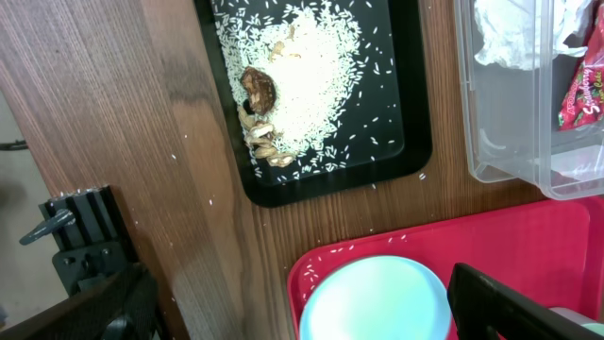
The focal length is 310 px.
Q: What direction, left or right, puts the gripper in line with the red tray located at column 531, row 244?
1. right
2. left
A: 1
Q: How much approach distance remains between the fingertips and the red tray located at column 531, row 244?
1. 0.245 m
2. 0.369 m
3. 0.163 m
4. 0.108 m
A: 1
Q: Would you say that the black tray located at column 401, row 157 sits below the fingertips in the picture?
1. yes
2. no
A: 2
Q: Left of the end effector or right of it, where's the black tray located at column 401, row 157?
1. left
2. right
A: 2
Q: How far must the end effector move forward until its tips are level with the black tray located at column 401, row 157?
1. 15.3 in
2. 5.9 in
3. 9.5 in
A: 3
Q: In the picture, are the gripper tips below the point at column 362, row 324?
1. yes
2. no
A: 2
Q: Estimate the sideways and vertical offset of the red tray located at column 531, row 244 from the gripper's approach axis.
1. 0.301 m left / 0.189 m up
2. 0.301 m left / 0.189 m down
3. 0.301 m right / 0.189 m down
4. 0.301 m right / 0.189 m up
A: 3
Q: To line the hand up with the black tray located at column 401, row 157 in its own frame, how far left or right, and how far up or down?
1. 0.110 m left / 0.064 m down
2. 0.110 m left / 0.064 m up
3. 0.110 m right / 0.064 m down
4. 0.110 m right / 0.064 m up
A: 3
